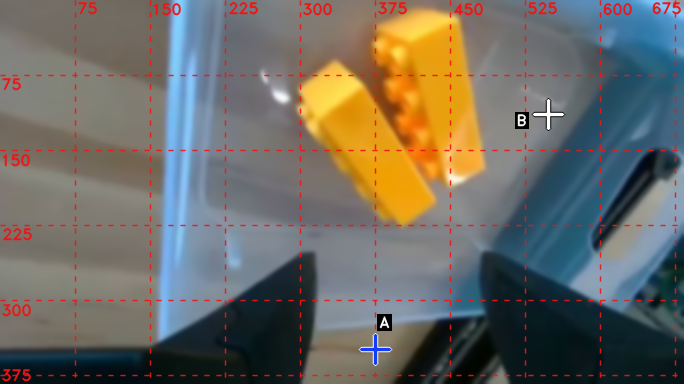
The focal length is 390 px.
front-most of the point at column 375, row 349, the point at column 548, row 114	the point at column 548, row 114
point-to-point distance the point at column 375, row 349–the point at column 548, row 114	0.19 meters
